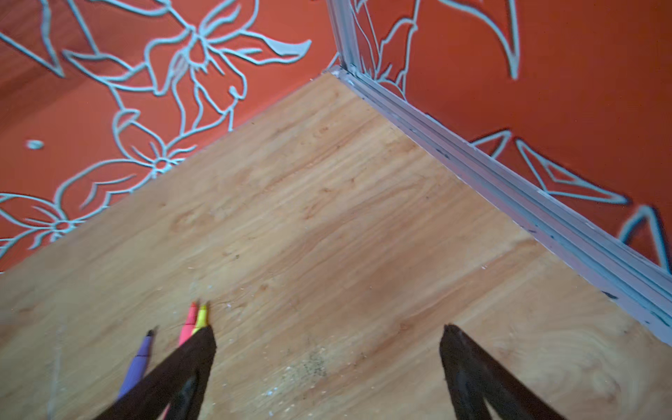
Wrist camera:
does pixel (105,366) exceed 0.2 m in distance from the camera yes
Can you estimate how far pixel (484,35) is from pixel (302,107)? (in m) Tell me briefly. Close to 0.298 m.
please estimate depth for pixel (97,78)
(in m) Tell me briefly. 0.383 m.
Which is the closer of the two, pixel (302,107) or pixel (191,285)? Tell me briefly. Pixel (191,285) is closer.
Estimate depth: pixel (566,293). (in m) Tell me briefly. Pixel (566,293) sits about 0.195 m away.
